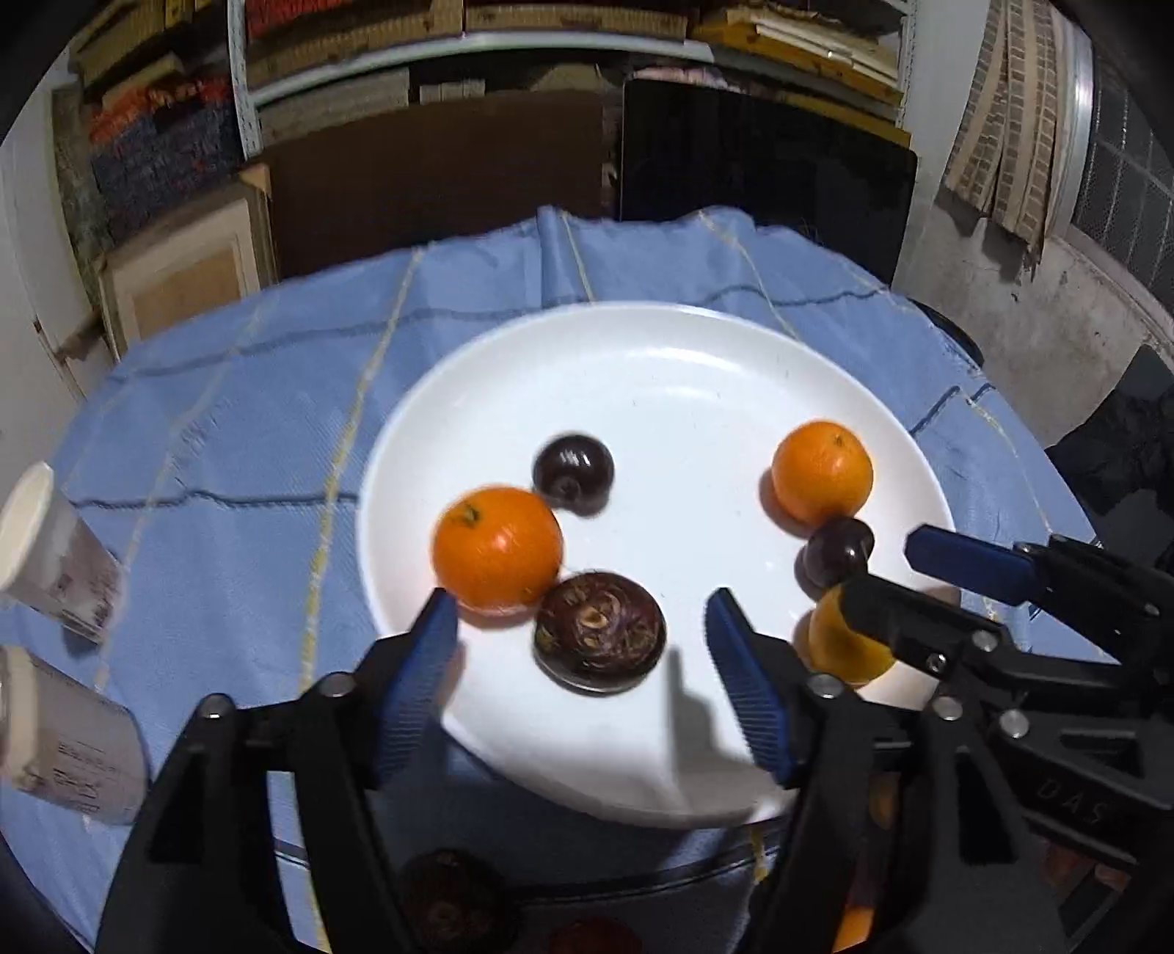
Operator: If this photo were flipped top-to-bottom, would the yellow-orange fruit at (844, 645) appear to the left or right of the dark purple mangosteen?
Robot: right
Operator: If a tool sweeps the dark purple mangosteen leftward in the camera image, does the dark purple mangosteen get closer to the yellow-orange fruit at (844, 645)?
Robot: no
